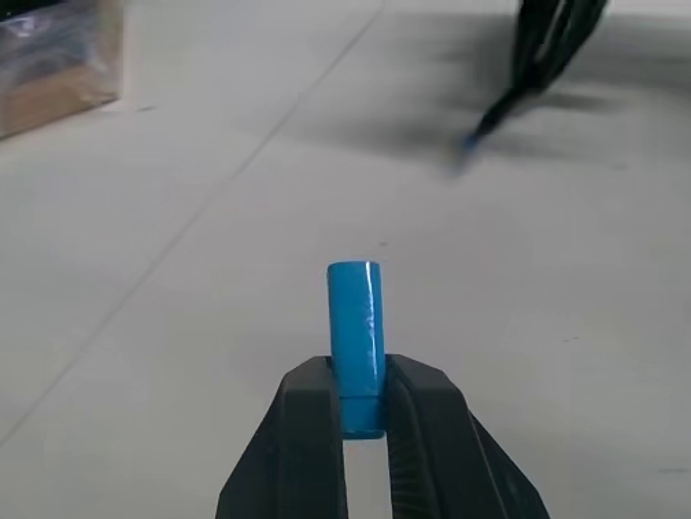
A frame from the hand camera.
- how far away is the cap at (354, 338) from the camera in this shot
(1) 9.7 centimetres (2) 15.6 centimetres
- 1
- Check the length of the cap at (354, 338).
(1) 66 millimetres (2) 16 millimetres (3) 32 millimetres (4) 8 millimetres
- 3
